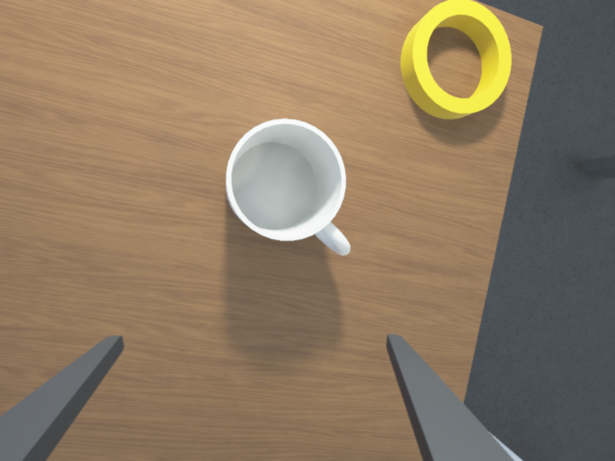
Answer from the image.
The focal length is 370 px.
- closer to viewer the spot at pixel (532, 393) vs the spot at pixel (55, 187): The spot at pixel (55, 187).
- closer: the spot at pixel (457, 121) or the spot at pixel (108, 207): The spot at pixel (108, 207).
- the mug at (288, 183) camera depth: 335 mm.
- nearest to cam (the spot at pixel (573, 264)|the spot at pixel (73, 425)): The spot at pixel (73, 425).
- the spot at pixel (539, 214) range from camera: 1489 mm.
